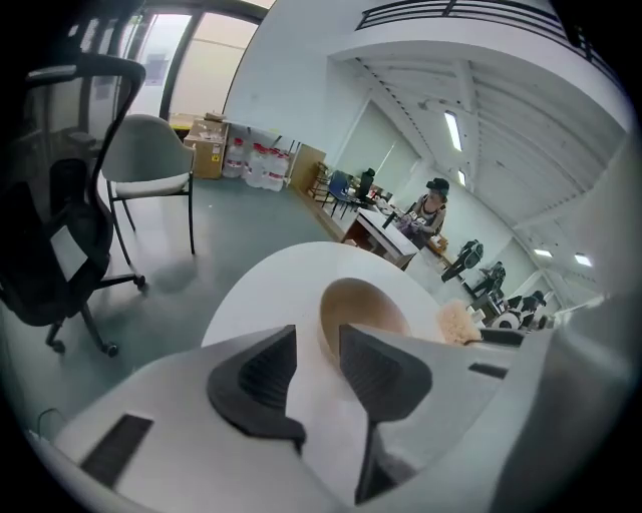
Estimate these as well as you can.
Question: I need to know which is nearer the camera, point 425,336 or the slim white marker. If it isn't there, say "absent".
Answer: absent

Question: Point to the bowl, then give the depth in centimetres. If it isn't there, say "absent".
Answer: 366,300, 17.6 centimeters

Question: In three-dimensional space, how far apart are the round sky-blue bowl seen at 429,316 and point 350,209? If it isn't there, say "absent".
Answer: absent

